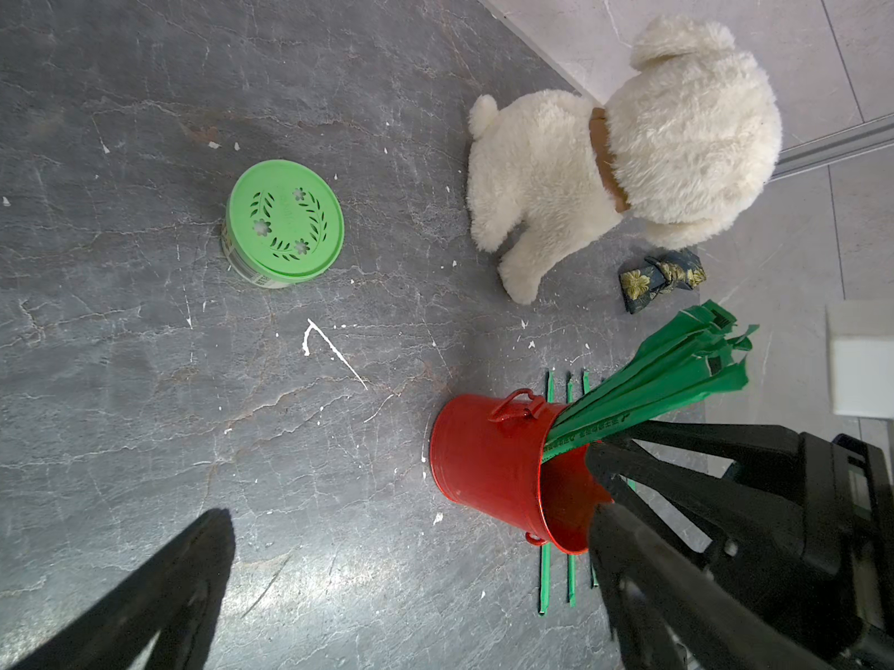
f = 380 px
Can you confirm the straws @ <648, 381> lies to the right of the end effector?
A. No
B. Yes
B
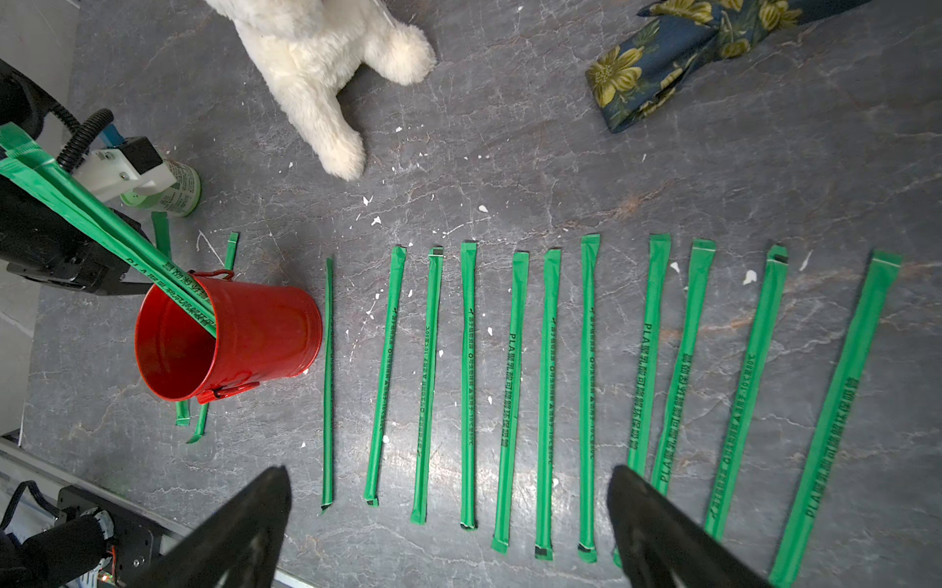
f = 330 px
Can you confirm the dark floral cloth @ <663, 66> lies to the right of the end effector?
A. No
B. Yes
B
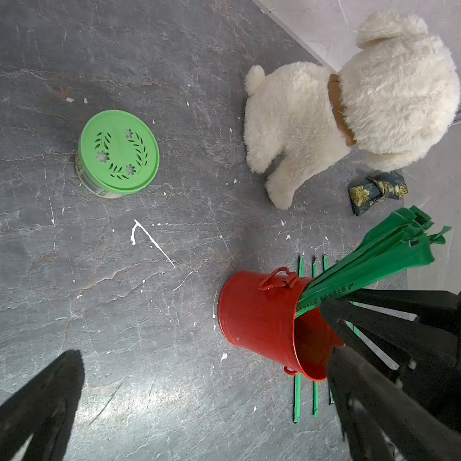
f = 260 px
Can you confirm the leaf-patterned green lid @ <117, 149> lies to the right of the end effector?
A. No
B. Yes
A
